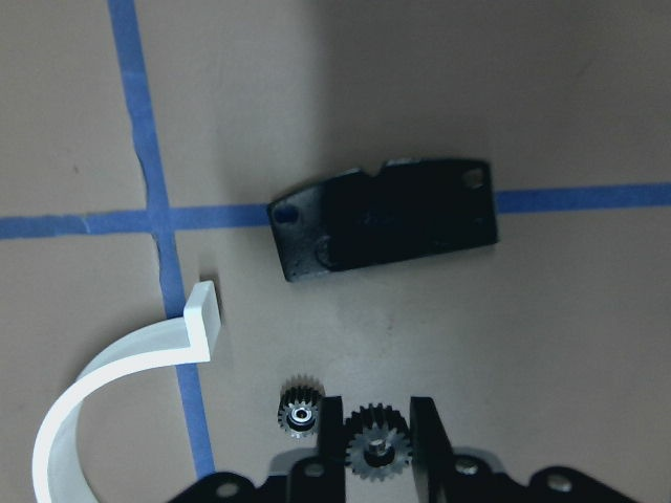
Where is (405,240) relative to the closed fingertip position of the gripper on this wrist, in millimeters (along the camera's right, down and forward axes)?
(15, -63, 37)

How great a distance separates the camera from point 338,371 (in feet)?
0.753

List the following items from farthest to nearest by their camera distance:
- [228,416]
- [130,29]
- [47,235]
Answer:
[228,416] > [47,235] > [130,29]

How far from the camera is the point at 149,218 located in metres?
0.206

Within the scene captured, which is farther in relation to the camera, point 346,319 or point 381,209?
point 346,319

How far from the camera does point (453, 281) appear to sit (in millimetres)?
215

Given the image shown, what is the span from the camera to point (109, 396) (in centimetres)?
23.5

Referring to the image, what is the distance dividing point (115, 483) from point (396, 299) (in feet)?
0.578

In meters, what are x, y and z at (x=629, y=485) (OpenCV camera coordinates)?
(0.151, 0.120, 0.250)

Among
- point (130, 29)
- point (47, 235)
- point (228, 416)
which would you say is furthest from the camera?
point (228, 416)

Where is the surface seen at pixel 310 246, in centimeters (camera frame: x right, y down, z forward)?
(-1.1, -0.3, 19.9)

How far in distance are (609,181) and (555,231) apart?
0.095 feet

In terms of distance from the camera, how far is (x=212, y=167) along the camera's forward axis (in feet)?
0.653

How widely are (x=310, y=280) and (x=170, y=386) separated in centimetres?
8.8

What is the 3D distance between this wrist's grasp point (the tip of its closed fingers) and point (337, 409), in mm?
20

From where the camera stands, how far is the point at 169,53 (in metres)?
0.185

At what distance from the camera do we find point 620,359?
0.744 ft

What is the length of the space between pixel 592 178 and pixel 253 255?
5.73 inches

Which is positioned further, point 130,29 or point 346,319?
point 346,319

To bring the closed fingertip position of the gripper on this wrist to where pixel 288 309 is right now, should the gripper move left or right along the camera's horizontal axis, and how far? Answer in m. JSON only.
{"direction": "left", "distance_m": 0.035}

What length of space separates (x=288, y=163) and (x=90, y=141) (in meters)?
0.080

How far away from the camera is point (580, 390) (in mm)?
232

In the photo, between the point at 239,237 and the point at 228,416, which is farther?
the point at 228,416

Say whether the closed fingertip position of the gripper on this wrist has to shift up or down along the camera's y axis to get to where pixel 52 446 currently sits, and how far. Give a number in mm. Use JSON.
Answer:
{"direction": "down", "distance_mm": 30}

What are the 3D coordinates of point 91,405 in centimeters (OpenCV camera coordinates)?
(-12.0, 7.4, 23.7)

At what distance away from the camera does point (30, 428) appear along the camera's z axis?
240 millimetres

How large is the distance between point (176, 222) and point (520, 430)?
0.190 m
